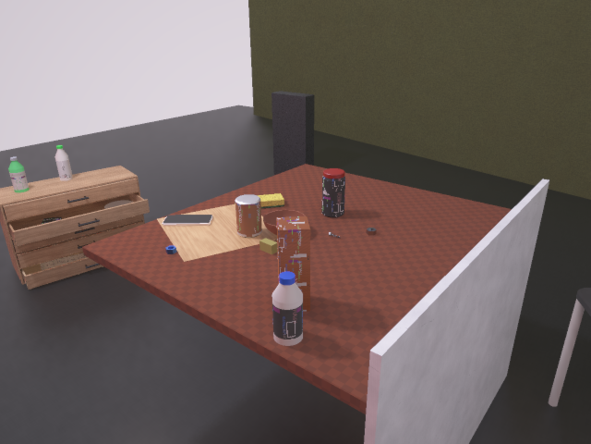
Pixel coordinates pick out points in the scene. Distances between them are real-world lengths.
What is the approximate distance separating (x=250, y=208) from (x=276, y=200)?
0.842 ft

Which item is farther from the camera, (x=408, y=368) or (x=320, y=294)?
(x=320, y=294)

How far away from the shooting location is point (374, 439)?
770 millimetres

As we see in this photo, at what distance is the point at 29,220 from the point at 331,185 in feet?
5.998

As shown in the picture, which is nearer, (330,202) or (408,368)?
(408,368)

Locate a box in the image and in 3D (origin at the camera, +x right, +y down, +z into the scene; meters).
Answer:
(295,252), at (0.001, 0.063, 0.949)

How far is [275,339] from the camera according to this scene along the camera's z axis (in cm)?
91.2

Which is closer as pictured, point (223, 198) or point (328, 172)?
point (328, 172)

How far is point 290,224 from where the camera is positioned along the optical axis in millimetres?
951

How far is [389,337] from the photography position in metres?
0.740

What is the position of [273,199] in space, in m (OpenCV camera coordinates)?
(-0.073, -0.076, 1.561)

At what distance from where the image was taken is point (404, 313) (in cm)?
99.9

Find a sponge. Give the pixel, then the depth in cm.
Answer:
(271, 201), 155.4 cm

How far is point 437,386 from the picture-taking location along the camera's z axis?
0.996m

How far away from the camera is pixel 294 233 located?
0.931 meters

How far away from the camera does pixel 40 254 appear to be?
7.858 feet

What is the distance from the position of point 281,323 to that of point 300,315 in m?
0.040

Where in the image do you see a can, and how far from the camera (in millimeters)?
(248, 215), 1319 millimeters

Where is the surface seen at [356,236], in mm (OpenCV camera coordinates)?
(180, 42, 1353)

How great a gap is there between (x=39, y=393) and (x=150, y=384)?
1.300 ft

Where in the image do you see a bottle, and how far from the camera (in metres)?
(287, 311), 0.870 metres
